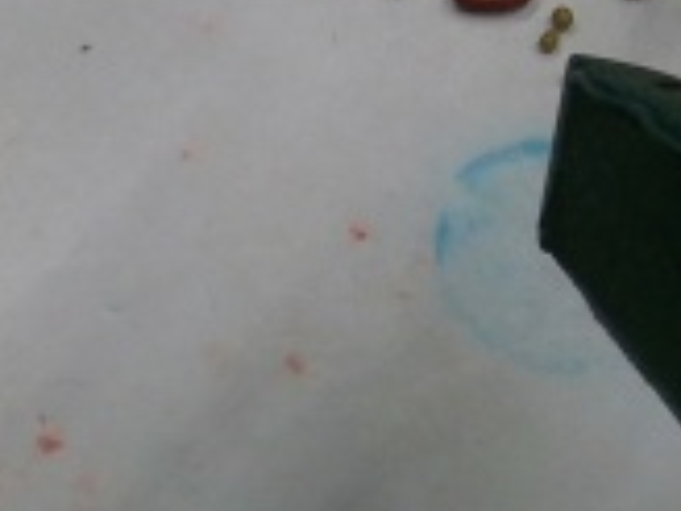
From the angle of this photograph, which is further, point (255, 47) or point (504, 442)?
point (255, 47)

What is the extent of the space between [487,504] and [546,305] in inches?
1.45

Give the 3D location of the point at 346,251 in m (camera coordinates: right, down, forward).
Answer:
(0.001, -0.001, 0.174)

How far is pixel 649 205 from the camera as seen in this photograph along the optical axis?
9.8 centimetres

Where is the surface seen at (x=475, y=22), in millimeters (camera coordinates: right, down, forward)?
(29, -51, 202)

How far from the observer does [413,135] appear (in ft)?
0.61

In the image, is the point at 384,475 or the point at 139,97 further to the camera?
the point at 139,97

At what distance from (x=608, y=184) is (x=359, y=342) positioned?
0.07 metres

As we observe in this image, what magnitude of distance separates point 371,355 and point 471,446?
0.88 inches

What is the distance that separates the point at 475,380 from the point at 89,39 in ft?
0.40

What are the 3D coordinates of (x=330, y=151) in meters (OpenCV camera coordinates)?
(-0.003, -0.021, 0.186)

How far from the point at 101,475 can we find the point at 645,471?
87 millimetres

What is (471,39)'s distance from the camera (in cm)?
19.9

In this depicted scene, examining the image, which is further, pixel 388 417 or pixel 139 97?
pixel 139 97

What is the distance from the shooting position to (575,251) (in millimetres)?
112

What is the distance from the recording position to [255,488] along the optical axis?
0.500 ft

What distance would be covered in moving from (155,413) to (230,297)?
2.6 cm

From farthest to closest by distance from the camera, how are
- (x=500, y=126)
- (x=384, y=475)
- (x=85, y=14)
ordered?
(x=85, y=14) > (x=500, y=126) > (x=384, y=475)

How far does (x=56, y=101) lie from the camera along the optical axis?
0.20 metres

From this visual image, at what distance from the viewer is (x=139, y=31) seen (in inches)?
8.22

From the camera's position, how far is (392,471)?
0.501 ft

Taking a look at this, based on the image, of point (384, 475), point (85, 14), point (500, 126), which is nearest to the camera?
point (384, 475)

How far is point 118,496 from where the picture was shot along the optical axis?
0.15 meters
